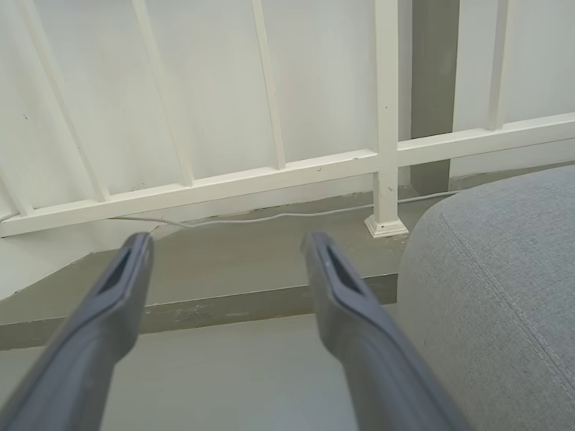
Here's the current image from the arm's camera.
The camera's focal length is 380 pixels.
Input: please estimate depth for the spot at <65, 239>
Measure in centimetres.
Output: 86.1
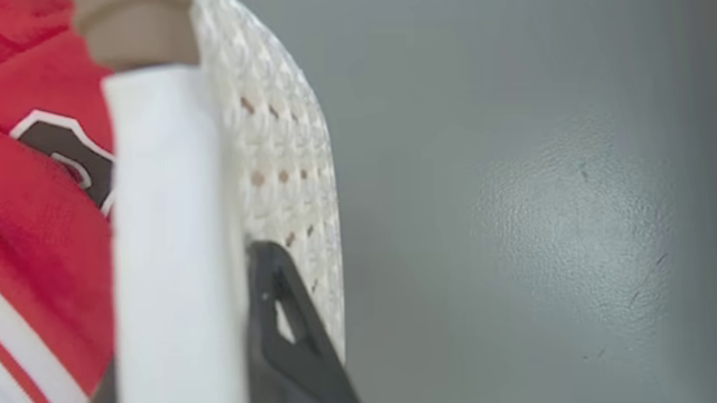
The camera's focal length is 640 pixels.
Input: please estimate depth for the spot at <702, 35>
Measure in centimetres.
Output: 34.0
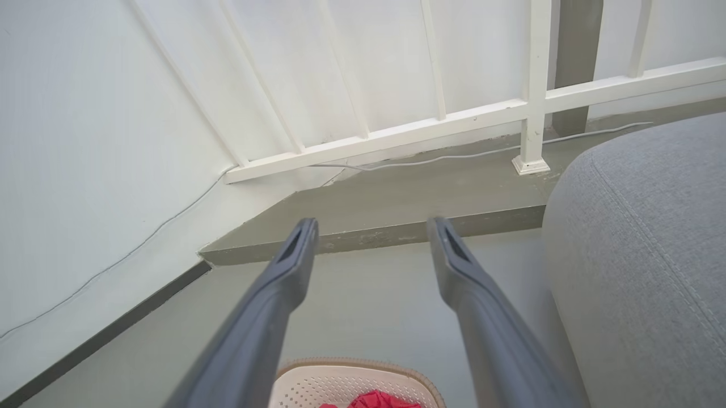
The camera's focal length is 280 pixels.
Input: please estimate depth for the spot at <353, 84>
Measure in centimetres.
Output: 61.9
